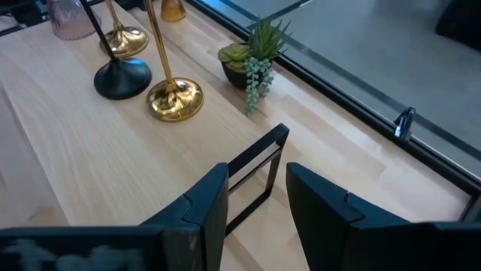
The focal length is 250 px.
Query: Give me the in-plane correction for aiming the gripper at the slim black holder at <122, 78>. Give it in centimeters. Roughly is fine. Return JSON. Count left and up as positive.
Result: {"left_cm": 15, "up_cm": 2}
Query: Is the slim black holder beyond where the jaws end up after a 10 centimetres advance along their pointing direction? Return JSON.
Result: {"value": true}
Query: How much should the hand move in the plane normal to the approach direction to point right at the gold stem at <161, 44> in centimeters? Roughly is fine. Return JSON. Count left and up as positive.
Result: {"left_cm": 9, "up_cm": 5}
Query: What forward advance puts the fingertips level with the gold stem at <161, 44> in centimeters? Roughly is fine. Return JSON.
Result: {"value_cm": 16}
